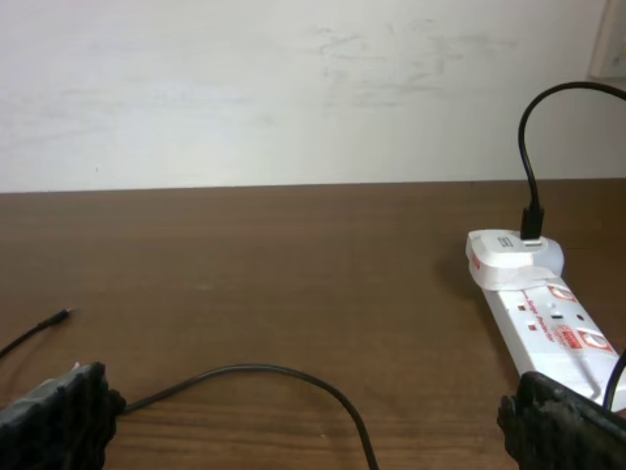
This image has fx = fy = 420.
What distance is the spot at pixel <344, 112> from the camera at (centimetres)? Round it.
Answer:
approx. 58 cm
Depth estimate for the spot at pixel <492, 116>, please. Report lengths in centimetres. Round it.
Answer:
approx. 57 cm
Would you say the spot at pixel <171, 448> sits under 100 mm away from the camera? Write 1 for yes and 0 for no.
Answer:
0
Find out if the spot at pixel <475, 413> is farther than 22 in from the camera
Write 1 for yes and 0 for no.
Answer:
0
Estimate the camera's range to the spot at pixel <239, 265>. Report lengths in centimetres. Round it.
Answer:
approx. 45 cm
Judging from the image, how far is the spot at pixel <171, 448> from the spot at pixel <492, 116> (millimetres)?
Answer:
approx. 539 mm
